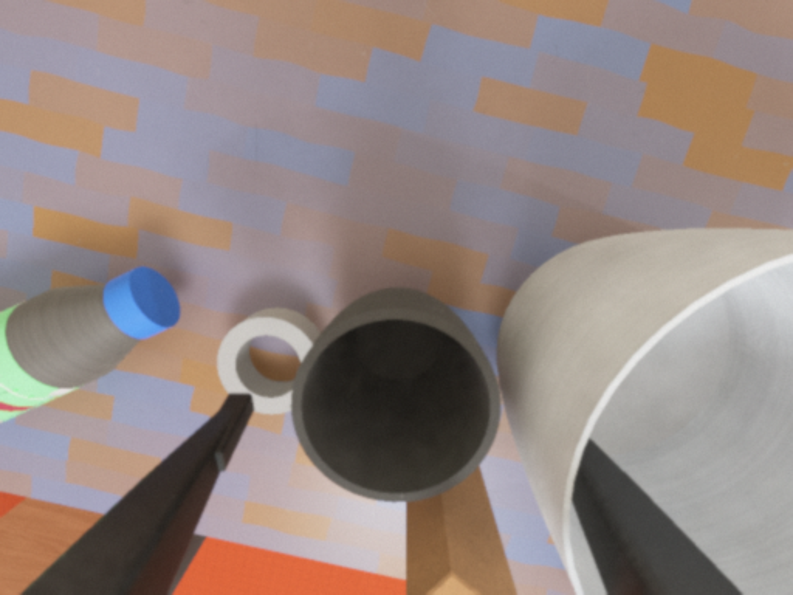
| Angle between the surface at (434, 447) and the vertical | 2° |
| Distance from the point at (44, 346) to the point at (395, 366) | 0.152 m |
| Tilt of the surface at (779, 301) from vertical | 6° |
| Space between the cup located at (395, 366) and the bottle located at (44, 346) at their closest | 0.072 m |
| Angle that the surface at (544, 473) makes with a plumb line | 0° |
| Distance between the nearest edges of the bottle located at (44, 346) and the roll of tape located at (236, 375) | 0.022 m |
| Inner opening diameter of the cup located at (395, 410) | 0.063 m |
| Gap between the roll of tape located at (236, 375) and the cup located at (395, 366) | 0.008 m |
